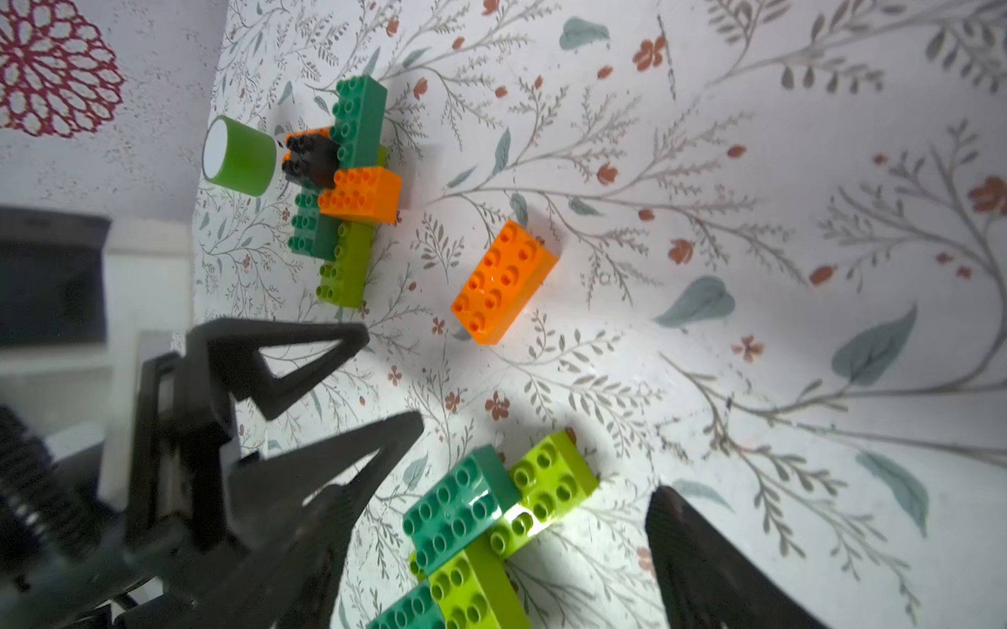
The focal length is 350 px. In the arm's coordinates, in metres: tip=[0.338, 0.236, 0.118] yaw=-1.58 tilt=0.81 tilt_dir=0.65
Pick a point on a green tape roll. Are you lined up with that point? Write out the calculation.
Green tape roll: pixel (240, 155)
Going straight down, the gripper lands at: (609, 441)
Offset right in the picture ≈ -0.326 m
Offset up in the picture ≈ 0.218 m
Picture right, in the arm's axes = (cos(yaw), sin(yaw)) = (cos(-1.58), sin(-1.58)) = (-0.009, -1.000)
Picture up, in the arm's axes = (-sin(yaw), cos(yaw)) = (1.000, -0.009)
Move = offset right * picture right + offset up * picture up = -0.326 * (-0.009, -1.000) + 0.218 * (1.000, -0.009) = (0.221, 0.324) m
New position = tip + move = (0.338, 0.236) + (0.221, 0.324) = (0.559, 0.560) m
Distance to move = sqrt(0.221^2 + 0.324^2) = 0.392 m
Lined up (within 0.02 m)? 0.392 >= 0.02, so no
